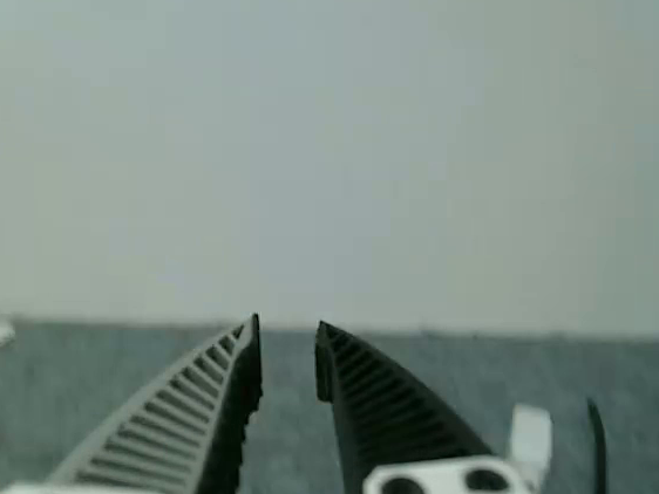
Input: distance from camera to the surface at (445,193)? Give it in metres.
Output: 0.447 m.
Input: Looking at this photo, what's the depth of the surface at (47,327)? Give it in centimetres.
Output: 47.3 cm.
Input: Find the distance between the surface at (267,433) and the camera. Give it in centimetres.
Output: 34.7 cm.
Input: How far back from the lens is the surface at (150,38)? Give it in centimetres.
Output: 40.9 cm.
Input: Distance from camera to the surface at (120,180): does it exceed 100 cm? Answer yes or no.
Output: No.
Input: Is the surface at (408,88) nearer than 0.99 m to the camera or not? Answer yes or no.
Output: Yes.
